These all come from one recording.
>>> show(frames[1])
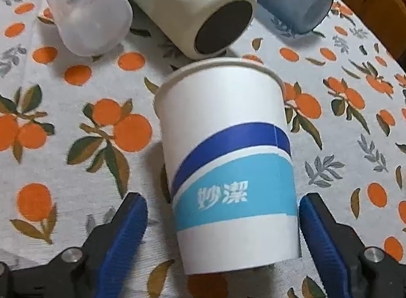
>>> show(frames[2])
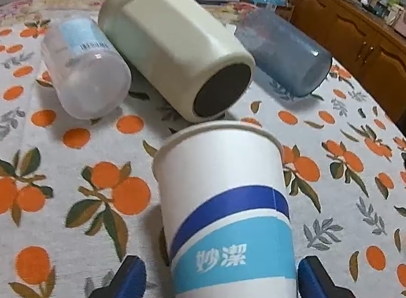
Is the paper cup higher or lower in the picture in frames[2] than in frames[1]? Lower
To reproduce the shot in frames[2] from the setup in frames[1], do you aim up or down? Up
